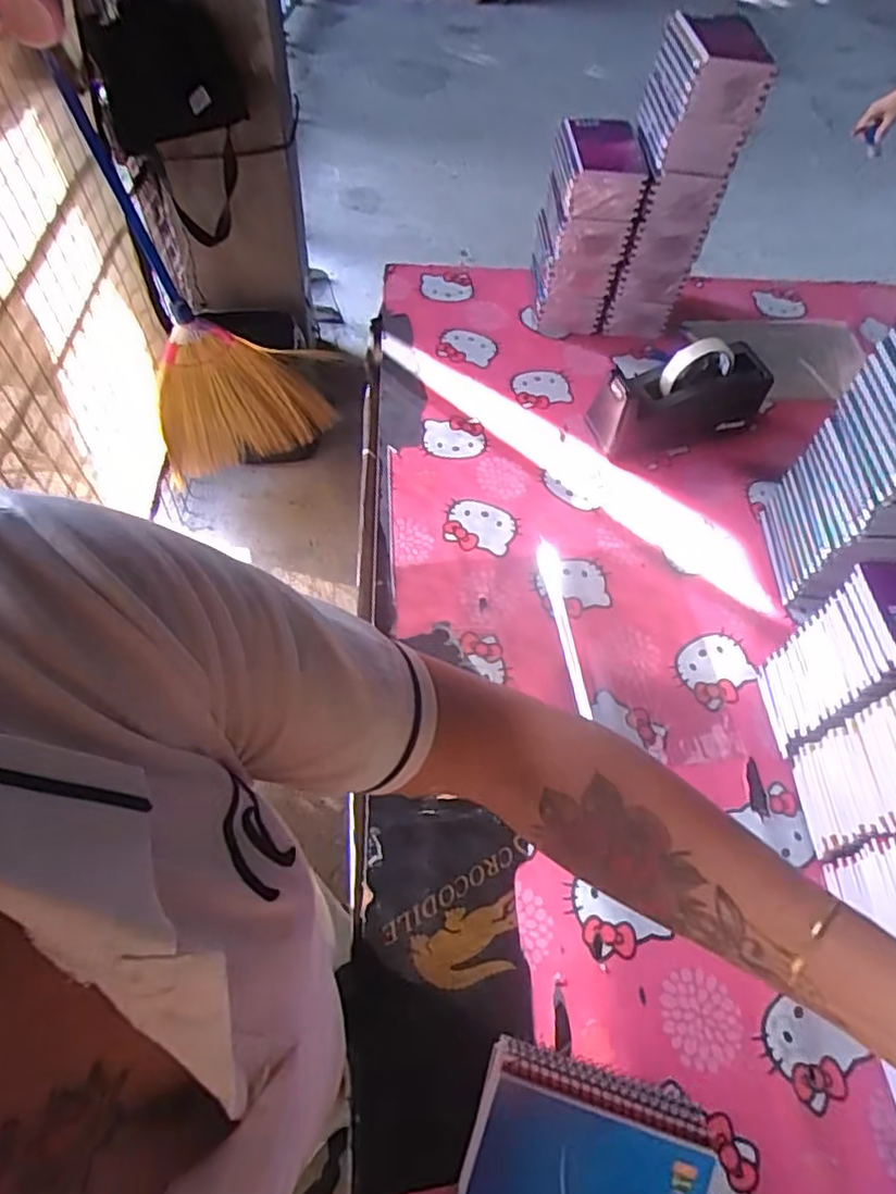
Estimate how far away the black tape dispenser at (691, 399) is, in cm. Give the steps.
Edges: (588, 427), (768, 368)
Real size ≈ 23.0 cm
Apparent size = √((768 - 588)² + (427 - 368)²) = 189 px
Focal length ≈ 690 px
Distance = focal length × real size / apparent size = 690 × 23.0 / 189 = 84.0 cm
